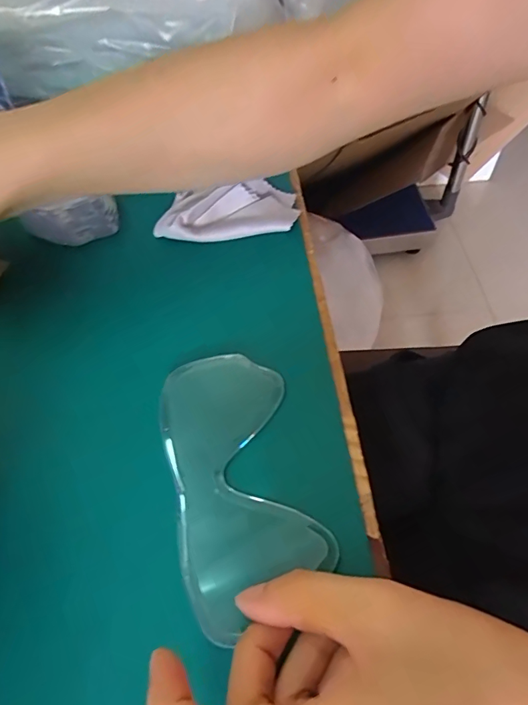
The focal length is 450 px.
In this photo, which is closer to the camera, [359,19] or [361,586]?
[361,586]

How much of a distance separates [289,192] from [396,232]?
0.914m

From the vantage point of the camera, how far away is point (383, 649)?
13.8 cm

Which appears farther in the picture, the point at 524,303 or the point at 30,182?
the point at 524,303

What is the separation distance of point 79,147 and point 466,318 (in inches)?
47.43

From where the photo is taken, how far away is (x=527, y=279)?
1.223 m

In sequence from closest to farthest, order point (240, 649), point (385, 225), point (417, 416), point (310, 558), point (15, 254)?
1. point (240, 649)
2. point (310, 558)
3. point (15, 254)
4. point (417, 416)
5. point (385, 225)

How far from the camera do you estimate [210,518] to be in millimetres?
209

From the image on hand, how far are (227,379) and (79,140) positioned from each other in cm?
13.8

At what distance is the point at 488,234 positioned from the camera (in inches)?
51.32

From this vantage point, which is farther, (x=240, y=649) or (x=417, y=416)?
(x=417, y=416)

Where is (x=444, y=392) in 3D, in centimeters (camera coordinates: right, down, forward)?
(15.3, 3.4, 37.8)

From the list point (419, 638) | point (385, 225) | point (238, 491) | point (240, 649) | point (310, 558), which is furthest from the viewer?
point (385, 225)

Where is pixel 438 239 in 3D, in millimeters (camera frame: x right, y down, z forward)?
(512, -333, 1316)

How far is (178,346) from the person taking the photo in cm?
35.7

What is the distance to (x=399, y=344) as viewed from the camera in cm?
122.1

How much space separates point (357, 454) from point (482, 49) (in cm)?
19.7

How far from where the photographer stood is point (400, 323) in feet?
4.049

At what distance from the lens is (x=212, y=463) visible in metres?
0.223

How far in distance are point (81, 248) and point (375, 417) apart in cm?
26.9

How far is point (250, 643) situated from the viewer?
0.169 metres

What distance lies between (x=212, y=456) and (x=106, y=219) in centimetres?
19.0

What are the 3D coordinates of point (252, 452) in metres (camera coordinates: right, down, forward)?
(-0.006, 0.052, 0.231)
